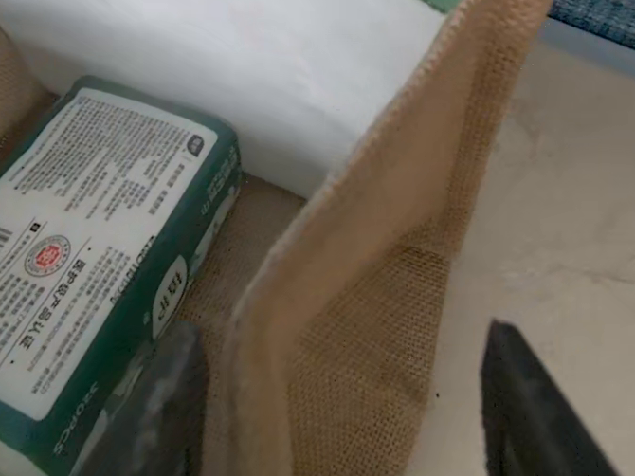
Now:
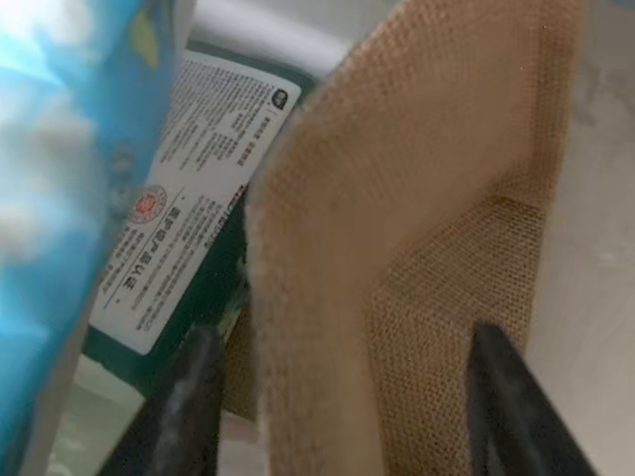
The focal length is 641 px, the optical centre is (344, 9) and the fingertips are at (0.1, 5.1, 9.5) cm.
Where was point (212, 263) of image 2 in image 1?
[118, 319]
